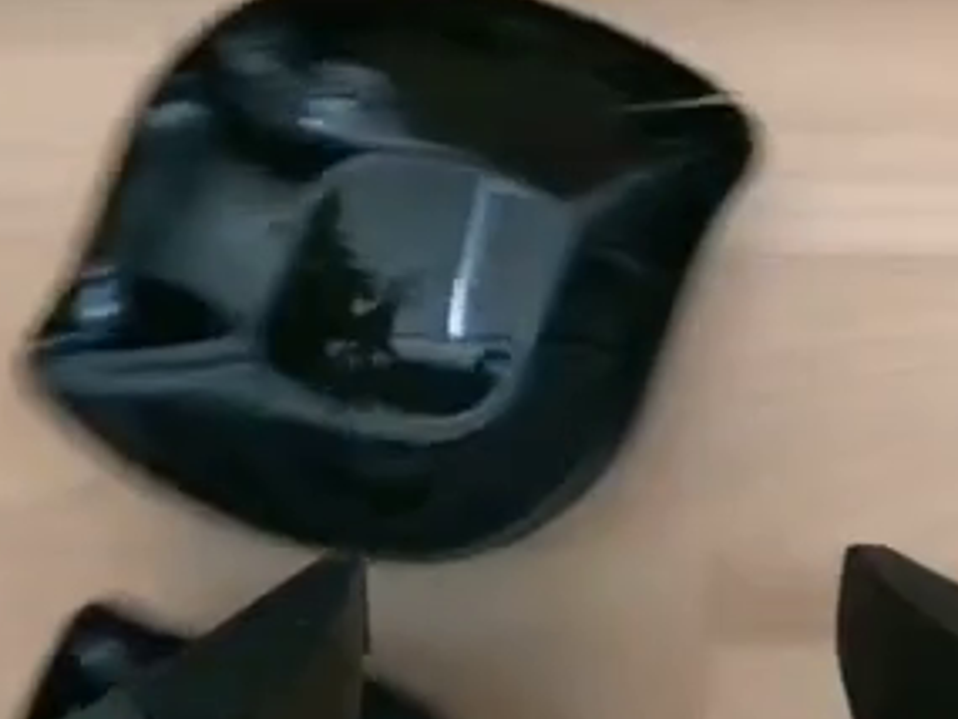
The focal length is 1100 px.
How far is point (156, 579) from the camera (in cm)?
18.2
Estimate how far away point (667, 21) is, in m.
0.18
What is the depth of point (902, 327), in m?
0.16
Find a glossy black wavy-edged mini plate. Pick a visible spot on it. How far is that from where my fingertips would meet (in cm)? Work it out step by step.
Where the fingertips would meet: pixel (592, 590), depth ≈ 10.9 cm
Glossy black wavy-edged mini plate: pixel (354, 330), depth ≈ 14.9 cm
Ahead = object depth − fingertip depth = 14.9 − 10.9 = 4.0 cm
Right of the fingertips ≈ -2.8 cm
Down from the fingertips ≈ -2.8 cm
Straight-line distance = √(ahead² + right² + down²) = √(4.0² + (-2.8)² + (-2.8)²) = 5.6 cm
